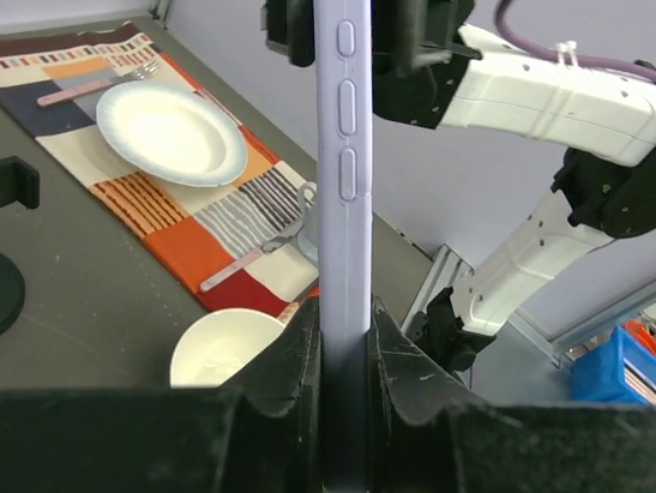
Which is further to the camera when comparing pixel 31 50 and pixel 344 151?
pixel 31 50

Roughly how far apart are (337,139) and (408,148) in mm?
785

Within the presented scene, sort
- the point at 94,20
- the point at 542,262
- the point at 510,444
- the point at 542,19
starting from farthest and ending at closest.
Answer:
1. the point at 94,20
2. the point at 542,19
3. the point at 542,262
4. the point at 510,444

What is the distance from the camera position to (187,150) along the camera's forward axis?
2.270 ft

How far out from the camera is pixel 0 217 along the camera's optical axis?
0.505 metres

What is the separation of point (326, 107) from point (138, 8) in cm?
97.1

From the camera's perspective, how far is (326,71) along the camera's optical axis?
0.335ft

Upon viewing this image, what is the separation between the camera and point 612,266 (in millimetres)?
791

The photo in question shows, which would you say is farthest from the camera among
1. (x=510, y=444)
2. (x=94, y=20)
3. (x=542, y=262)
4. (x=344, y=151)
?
(x=94, y=20)

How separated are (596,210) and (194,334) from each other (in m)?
0.394

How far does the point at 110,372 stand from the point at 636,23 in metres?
0.769

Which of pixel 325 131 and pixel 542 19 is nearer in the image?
pixel 325 131

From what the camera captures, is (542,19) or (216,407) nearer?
(216,407)

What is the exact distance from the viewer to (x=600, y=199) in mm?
401

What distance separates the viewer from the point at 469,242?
35.57 inches

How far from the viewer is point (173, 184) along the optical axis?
655 mm

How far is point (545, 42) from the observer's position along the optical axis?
66.0 cm

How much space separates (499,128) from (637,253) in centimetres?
58.2

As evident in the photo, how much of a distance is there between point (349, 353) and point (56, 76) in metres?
0.727

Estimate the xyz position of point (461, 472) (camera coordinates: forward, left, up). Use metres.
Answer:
(0.035, -0.010, -0.017)

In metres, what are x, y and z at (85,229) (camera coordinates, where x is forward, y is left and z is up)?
(0.548, 0.280, 0.020)

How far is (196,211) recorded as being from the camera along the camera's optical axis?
0.645 m

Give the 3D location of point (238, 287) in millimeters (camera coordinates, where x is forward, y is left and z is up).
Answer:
(604, 115, -52)
